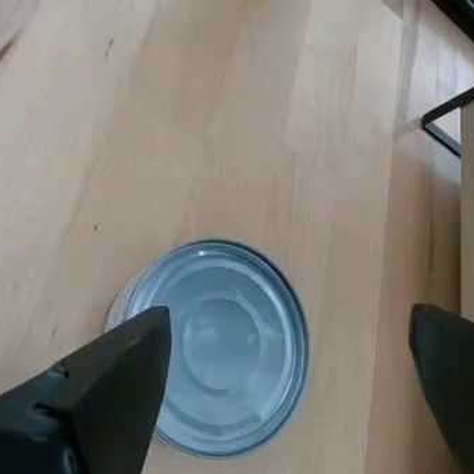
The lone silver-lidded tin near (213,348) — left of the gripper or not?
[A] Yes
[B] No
A
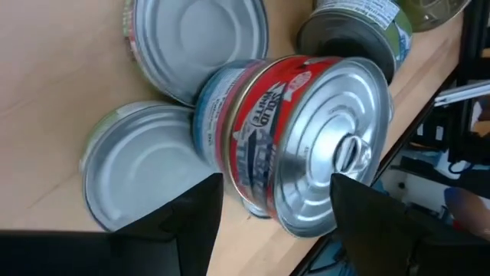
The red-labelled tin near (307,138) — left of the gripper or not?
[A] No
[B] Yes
A
